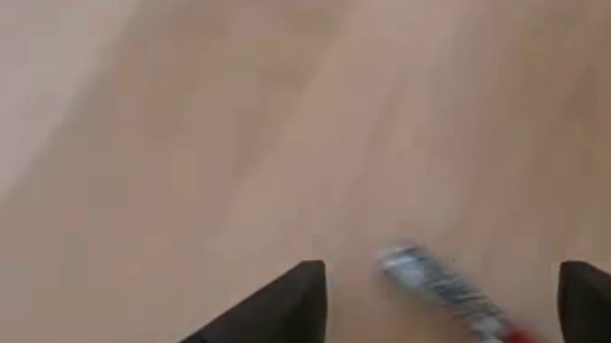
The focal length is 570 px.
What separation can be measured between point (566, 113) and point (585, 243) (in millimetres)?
32

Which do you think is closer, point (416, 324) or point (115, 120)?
point (416, 324)

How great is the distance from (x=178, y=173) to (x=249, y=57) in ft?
0.108

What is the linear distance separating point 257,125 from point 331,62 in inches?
0.93

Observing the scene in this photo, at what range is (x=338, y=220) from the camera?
12.9 cm

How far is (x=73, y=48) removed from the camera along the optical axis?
151 millimetres

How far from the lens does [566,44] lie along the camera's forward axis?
136 mm

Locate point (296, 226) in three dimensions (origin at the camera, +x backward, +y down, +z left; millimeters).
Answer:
(-131, 12, 1)

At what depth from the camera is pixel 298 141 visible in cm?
13.6

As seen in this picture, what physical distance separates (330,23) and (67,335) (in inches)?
3.65

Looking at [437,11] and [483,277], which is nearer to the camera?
[483,277]

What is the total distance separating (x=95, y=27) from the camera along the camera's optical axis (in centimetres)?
15.2

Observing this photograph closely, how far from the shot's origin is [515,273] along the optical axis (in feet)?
0.395

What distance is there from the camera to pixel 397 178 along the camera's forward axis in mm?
131

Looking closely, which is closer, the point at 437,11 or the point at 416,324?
the point at 416,324

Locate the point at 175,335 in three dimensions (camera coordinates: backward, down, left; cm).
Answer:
(-12.7, 3.5, 2.7)

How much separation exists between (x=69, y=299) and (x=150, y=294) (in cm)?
1.8

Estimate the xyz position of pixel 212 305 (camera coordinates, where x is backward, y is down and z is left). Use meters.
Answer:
(-0.128, 0.029, 0.020)

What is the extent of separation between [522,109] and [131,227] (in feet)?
0.311

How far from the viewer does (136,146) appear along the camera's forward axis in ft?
0.464

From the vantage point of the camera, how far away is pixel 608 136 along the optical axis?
0.417 ft
